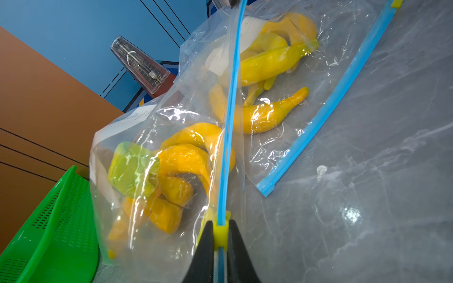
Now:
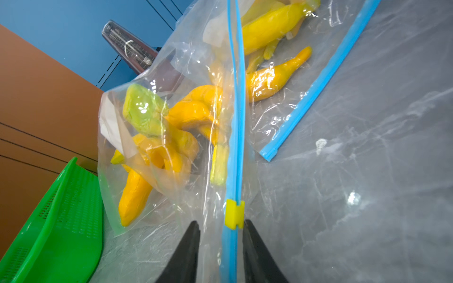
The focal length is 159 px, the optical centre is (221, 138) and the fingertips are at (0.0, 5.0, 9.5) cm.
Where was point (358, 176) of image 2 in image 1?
[357, 206]
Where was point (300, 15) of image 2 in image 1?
[299, 55]
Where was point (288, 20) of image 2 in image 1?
[287, 60]
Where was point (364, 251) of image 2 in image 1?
[364, 280]
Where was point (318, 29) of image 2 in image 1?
[316, 68]
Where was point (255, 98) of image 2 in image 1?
[254, 130]
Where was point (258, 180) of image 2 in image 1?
[261, 202]
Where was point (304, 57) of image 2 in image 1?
[302, 96]
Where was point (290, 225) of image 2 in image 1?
[292, 250]
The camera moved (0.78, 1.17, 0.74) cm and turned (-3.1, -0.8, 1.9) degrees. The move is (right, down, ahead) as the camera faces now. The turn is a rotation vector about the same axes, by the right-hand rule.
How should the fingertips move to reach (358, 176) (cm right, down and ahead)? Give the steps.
In image 1: (357, 206)
Lens distortion: small, but non-square pixels can throw off triangulation
Depth by eye: about 10.8 cm
Right of the camera: about 9.3 cm
Down from the camera: about 2.4 cm
Offset = (right, down, depth) - fingertips = (9.3, 2.4, 10.8) - (0.0, 5.0, 9.5) = (9.3, -2.6, 1.3) cm
Between the fingers? no
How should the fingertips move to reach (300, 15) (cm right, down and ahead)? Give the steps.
In image 1: (299, 55)
Lens distortion: small, but non-square pixels can throw off triangulation
Depth by eye: about 19.1 cm
Right of the camera: about 9.5 cm
Down from the camera: about -13.9 cm
Offset = (right, down, depth) - fingertips = (9.5, -13.9, 19.1) - (0.0, 5.0, 9.5) = (9.5, -18.9, 9.6) cm
Between the fingers? no
